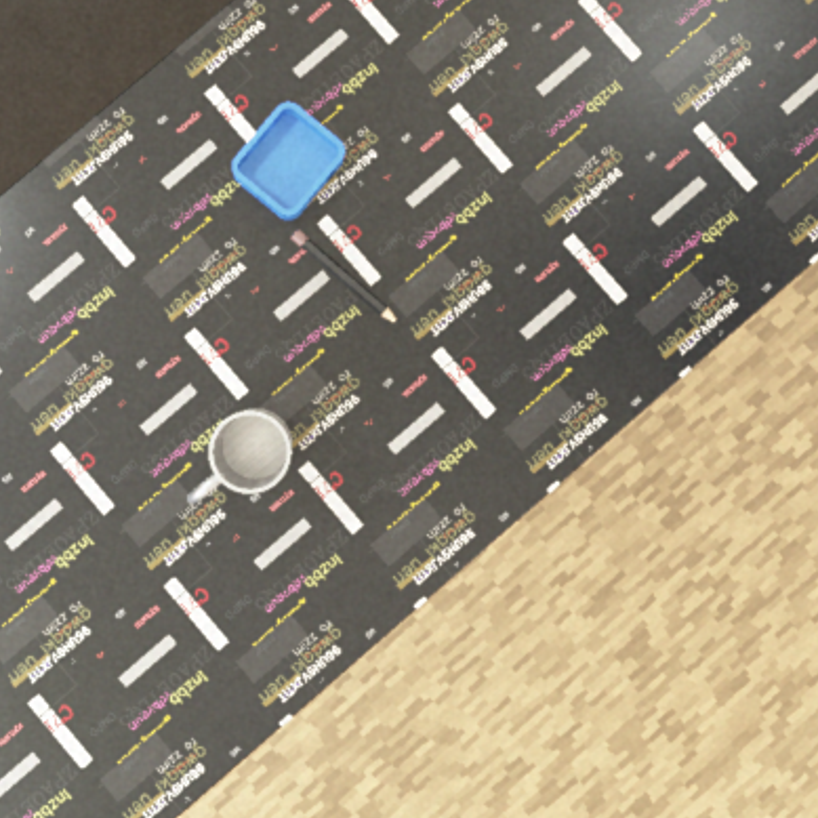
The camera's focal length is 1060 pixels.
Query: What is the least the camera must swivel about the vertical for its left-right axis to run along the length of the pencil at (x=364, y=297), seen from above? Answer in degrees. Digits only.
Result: 41
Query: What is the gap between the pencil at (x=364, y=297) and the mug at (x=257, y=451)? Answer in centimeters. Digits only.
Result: 12.7
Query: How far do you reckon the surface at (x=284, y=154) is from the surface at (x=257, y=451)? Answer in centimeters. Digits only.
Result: 26.7
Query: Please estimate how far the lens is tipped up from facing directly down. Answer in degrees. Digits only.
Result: 6
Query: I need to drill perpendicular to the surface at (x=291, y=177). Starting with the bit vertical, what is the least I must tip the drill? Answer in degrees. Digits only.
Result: 0
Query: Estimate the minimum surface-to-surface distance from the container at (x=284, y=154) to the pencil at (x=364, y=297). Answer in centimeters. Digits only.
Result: 1.2
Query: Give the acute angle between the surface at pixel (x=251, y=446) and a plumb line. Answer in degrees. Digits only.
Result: 90
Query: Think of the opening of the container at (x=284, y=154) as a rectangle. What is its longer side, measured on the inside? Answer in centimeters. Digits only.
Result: 7.3
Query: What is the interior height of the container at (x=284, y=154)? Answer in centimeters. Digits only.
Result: 2.1
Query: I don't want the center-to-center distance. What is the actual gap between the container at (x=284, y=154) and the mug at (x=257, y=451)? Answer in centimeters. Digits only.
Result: 17.2
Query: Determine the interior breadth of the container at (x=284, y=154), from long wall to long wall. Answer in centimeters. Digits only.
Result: 6.3
